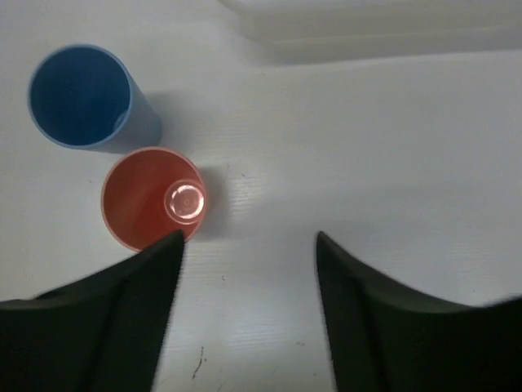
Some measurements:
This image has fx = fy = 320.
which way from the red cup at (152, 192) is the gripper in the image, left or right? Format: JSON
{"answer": "right"}

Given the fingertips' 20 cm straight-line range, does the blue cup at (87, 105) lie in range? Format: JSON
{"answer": false}

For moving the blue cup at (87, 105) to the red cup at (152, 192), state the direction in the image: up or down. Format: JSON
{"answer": "down"}

